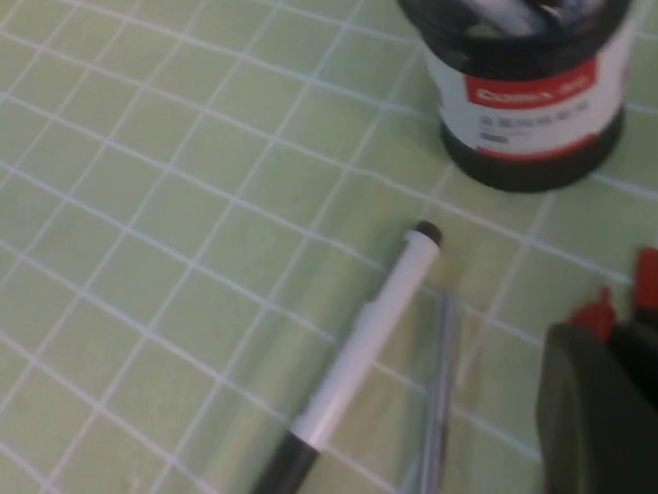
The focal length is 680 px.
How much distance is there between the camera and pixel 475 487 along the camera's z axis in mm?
267

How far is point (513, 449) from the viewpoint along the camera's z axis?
0.884 ft

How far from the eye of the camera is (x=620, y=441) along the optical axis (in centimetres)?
8.4

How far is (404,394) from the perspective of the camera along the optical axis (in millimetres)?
290

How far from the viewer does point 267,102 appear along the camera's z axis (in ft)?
1.272

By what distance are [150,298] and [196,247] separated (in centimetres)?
3.5

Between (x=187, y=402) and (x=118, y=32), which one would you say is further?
(x=118, y=32)

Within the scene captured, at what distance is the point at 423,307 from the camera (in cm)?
30.6

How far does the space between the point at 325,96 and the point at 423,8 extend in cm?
12.3

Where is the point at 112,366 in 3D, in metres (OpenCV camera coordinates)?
(-0.106, 0.059, 0.338)

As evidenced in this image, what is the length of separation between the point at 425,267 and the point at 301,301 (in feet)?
0.203

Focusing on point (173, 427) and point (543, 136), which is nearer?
point (543, 136)

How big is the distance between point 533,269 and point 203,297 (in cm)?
15.8

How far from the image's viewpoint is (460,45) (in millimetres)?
251

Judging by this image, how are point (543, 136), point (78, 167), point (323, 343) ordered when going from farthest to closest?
point (78, 167), point (323, 343), point (543, 136)

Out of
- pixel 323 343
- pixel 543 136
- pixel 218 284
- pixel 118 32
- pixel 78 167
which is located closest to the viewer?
pixel 543 136

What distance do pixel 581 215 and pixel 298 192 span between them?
0.451ft

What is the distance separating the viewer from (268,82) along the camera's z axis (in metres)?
0.395

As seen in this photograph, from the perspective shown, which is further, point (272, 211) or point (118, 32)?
point (118, 32)

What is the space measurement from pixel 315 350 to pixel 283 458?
51 mm

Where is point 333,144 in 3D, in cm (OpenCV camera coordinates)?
(0.2, -5.4, 36.2)

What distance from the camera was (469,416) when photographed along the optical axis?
0.280 meters

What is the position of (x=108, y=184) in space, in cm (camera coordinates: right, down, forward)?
(-12.6, -3.6, 39.4)
